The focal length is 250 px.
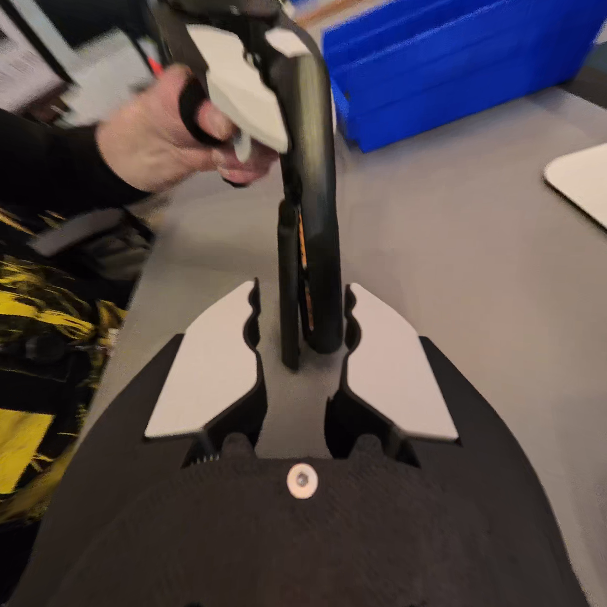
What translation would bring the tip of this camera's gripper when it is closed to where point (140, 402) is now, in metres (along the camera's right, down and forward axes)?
(-0.043, 0.035, -0.077)

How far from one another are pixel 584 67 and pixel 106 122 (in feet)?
1.883

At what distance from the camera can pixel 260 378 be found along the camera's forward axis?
75 millimetres

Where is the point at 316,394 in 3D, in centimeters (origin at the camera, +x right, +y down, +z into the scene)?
(1.0, 6.9, 19.4)

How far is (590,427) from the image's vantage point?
0.467 feet

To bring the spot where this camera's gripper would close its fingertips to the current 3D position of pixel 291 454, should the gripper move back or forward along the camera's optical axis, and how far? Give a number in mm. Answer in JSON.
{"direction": "forward", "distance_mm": 33}

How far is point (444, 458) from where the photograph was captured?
0.187ft

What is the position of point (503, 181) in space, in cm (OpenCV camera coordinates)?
(20.2, -12.3, 25.8)

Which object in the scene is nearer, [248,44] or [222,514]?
[222,514]

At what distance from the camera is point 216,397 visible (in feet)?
0.226

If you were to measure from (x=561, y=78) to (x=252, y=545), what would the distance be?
1.724 ft

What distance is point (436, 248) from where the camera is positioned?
0.236m

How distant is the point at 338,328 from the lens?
17.5cm

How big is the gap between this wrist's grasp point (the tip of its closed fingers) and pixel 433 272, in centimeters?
14.0

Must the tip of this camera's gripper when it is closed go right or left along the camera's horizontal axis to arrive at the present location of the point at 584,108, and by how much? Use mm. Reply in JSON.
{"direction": "right", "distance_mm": 311}

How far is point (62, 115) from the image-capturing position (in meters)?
2.321

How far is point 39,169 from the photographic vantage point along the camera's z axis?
306 mm

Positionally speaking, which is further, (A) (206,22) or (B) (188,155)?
(B) (188,155)

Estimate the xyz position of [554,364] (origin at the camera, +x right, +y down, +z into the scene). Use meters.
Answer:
(0.160, 0.039, 0.163)

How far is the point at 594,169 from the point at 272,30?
0.967ft

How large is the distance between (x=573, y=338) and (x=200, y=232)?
40.1cm

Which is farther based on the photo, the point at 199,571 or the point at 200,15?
the point at 200,15

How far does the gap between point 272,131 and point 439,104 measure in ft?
1.007

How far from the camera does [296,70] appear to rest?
12.1 cm

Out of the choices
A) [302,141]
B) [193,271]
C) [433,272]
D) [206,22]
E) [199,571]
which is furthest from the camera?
[193,271]

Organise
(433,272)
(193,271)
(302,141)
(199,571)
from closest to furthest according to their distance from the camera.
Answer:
(199,571) → (302,141) → (433,272) → (193,271)

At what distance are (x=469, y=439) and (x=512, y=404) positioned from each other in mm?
136
